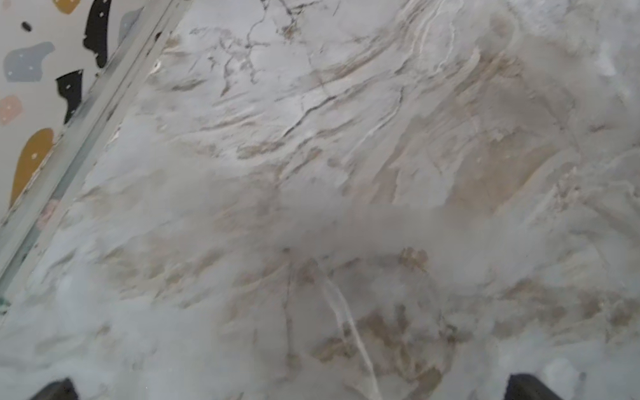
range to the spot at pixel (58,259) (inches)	9
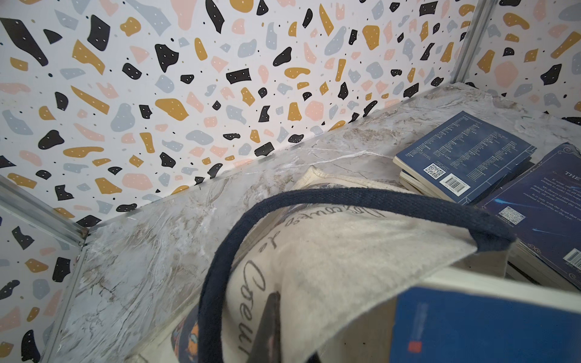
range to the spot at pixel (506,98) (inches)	23
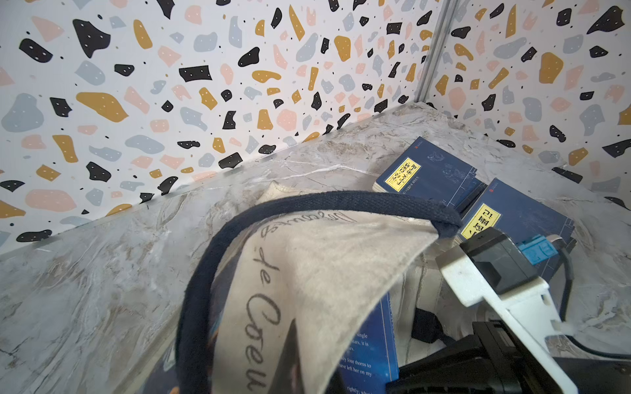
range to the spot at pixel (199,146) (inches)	19
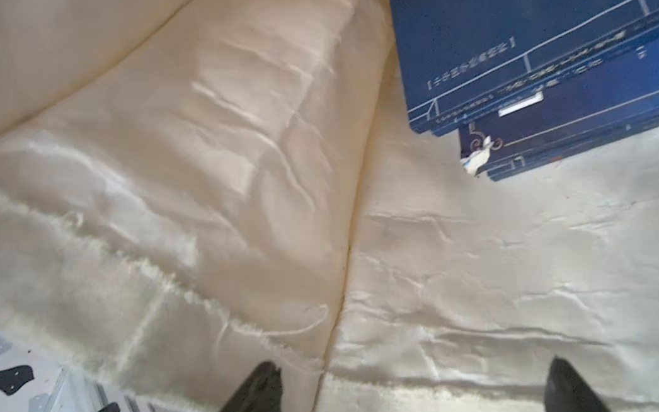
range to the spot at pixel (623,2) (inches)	5
